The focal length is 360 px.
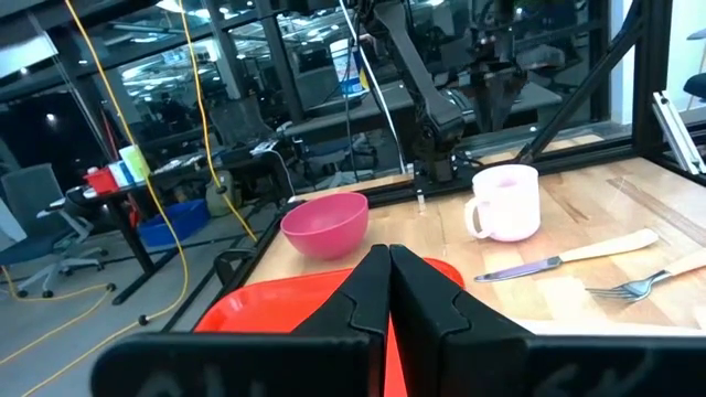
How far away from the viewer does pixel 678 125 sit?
0.567 m

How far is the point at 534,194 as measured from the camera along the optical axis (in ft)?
1.567

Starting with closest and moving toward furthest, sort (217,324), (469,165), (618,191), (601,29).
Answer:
(217,324), (618,191), (469,165), (601,29)

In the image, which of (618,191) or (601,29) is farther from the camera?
(601,29)

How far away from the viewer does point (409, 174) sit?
82.9 cm

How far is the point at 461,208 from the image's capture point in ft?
2.093

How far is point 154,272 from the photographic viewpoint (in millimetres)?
2610

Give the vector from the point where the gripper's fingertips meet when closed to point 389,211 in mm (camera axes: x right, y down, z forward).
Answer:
(57, 0, 596)

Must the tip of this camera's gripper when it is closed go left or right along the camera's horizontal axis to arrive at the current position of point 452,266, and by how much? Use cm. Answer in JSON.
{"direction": "right", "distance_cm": 11.3}

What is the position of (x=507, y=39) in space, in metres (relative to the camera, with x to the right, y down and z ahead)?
(0.210, -0.225, 0.491)

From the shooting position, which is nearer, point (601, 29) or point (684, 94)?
point (684, 94)

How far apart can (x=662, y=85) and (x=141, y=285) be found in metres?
2.868

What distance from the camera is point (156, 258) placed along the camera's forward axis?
2.774 metres

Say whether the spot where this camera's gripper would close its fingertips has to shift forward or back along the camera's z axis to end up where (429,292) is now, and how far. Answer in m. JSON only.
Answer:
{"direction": "back", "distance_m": 0.036}

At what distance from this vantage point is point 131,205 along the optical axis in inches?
128.90

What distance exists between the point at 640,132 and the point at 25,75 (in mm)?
4306

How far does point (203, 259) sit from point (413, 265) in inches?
108.68

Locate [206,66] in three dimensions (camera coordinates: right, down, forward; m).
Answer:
(-1.372, -1.241, 3.264)

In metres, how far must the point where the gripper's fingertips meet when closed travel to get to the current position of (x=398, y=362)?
0.297

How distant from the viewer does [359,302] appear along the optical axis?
6.8 cm

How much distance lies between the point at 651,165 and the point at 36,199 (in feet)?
11.898

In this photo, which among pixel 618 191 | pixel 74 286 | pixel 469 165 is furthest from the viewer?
pixel 74 286

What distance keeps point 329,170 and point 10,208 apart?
99.41 inches

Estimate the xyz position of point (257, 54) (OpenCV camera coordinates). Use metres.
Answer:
(-0.896, -1.339, 3.236)

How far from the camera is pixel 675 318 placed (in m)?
0.331

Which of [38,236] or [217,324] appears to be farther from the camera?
[38,236]

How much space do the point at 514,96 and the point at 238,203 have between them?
2.982 metres
